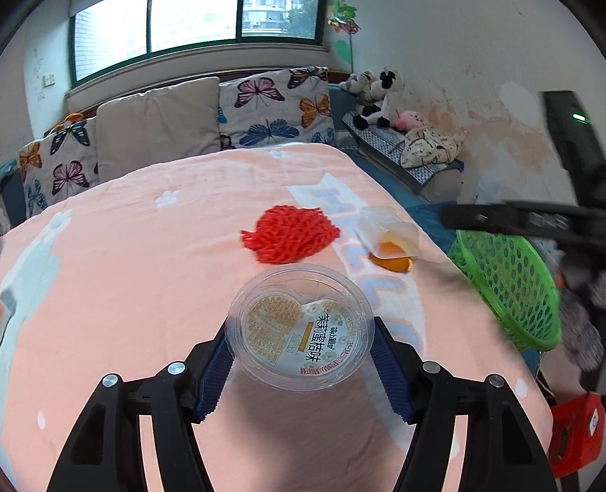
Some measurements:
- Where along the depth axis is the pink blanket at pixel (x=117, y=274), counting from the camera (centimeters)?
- 21.5 cm
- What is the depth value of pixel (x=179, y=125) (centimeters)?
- 82.1 cm
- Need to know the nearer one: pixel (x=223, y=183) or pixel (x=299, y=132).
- pixel (x=223, y=183)
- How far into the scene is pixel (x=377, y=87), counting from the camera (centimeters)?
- 102.1 cm
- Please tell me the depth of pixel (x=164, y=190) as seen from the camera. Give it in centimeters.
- 33.6 cm
